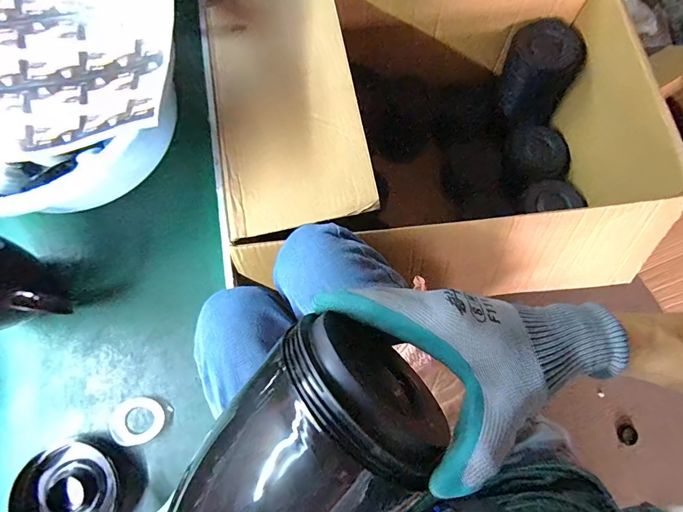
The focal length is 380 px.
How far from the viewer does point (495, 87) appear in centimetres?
77.8

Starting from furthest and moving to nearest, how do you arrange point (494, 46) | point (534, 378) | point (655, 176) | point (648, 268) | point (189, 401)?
point (648, 268) → point (494, 46) → point (655, 176) → point (189, 401) → point (534, 378)

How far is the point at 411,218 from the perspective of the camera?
0.89 meters

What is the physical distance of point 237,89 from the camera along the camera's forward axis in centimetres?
57.9

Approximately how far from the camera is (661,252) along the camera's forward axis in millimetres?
1014

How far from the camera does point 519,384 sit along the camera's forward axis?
20.9 centimetres

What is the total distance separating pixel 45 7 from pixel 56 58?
0.217 ft

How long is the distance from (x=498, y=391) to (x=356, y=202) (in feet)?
1.14

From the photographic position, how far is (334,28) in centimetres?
58.4

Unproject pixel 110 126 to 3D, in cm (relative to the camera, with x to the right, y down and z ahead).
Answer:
(-26.2, -14.8, 46.0)

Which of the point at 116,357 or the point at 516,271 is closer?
the point at 116,357

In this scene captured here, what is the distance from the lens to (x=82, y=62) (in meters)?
0.50

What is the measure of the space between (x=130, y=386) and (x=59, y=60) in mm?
419

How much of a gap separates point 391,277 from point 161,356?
1.084 feet

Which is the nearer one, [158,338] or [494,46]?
[158,338]

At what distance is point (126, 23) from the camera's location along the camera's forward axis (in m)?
0.48

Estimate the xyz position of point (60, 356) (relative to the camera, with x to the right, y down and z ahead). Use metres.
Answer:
(-0.363, 0.132, 0.521)

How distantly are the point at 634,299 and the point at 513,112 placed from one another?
780 millimetres

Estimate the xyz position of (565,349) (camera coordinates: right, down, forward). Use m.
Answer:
(0.139, 0.058, 0.225)

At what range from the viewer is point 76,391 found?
0.51m

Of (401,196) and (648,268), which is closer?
(401,196)

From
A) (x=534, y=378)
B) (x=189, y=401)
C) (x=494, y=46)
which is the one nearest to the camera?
(x=534, y=378)

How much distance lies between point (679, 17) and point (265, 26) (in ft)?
6.44
